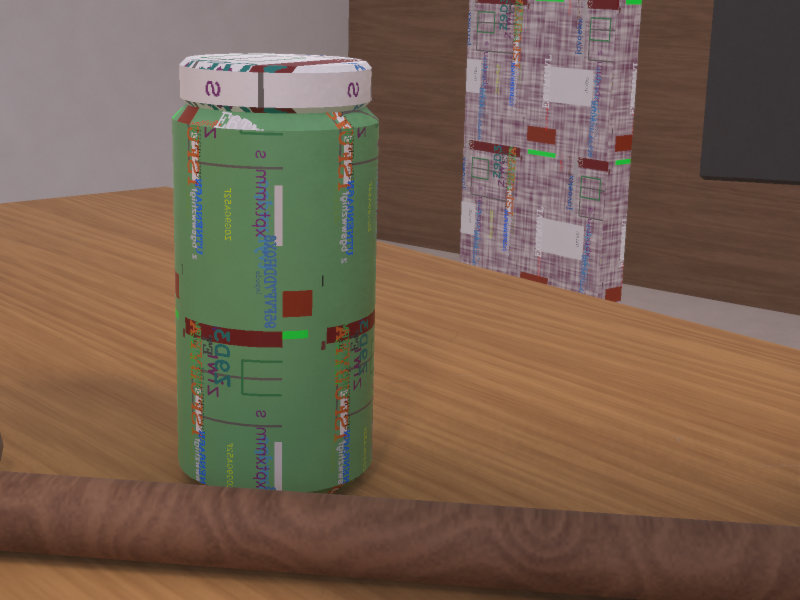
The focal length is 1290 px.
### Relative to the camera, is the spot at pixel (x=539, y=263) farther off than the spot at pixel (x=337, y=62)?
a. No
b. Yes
b.

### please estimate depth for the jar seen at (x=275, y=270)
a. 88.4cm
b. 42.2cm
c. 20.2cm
b.

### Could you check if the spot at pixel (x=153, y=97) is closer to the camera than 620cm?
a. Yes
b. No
a.

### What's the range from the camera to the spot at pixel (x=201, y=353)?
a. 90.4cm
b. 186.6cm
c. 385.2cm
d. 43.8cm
d.

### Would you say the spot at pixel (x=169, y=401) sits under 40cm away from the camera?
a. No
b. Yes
a.

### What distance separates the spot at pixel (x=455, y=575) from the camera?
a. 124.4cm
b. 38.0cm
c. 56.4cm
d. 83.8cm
b.

